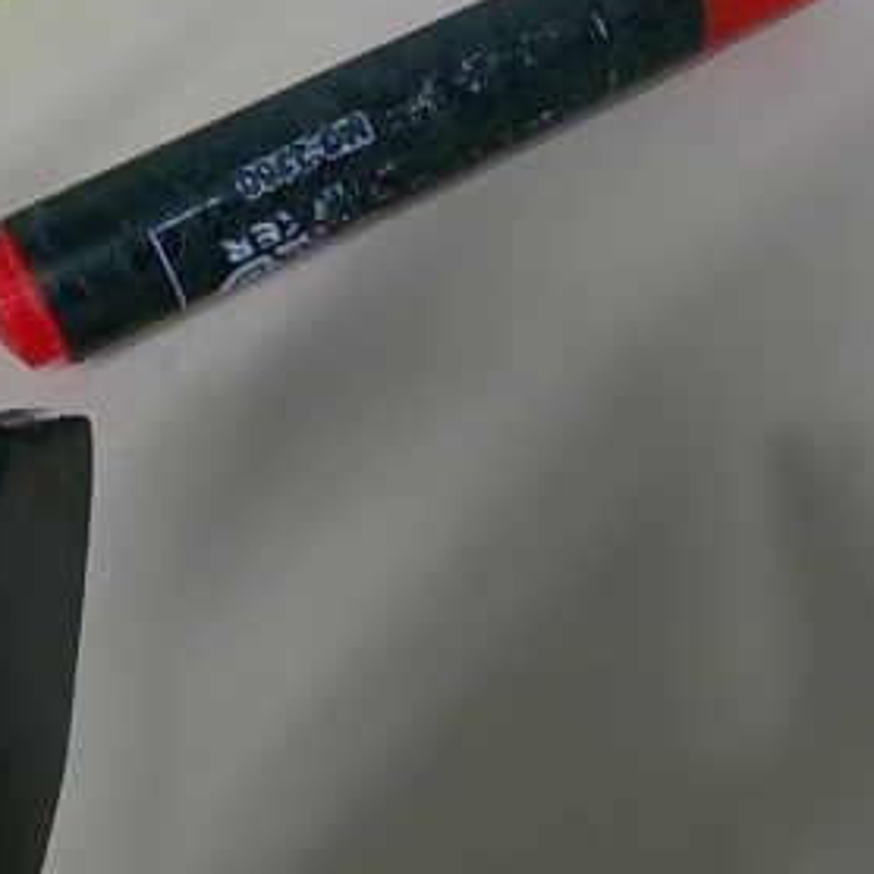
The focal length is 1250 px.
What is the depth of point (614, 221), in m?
0.151
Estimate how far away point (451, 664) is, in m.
0.125
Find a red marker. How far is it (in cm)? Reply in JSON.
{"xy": [419, 114], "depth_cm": 13.9}
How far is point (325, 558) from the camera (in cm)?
13.0
